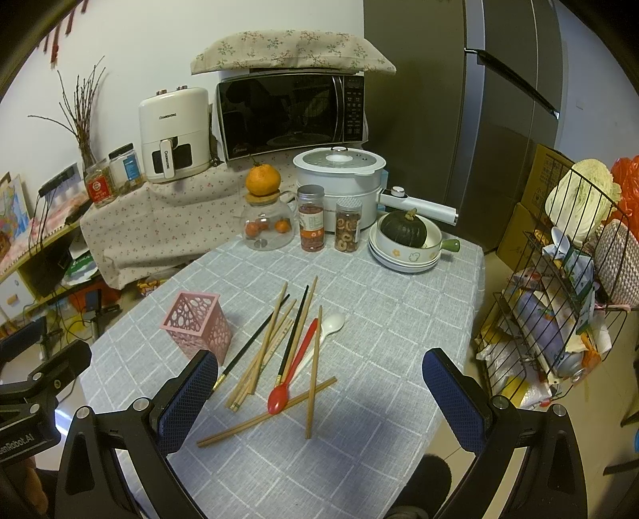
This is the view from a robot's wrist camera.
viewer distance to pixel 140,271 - 69 cm
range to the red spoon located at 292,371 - 35 cm
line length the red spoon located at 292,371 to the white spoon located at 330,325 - 10 cm
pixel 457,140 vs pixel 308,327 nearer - Pixel 308,327
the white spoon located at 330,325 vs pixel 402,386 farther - The white spoon located at 330,325
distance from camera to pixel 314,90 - 55 cm
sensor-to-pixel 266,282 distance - 50 cm
